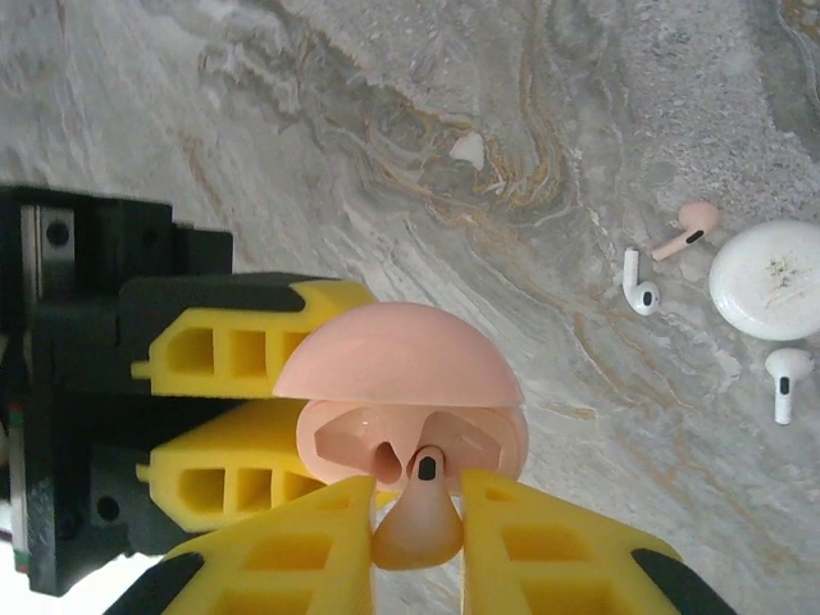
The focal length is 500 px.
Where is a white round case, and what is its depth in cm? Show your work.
Position in the image: (773, 279)
Edges: (764, 223), (764, 338)
Size in the image = 338 - 223 = 115 px
True size ≈ 4.8 cm
Depth = focal length × true size / size in the image = 500 × 4.8 / 115 = 20.9 cm
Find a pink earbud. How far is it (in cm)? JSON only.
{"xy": [417, 525], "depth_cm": 7.6}
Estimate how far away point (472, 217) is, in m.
0.275
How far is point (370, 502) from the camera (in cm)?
7.9
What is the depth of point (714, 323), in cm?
22.6
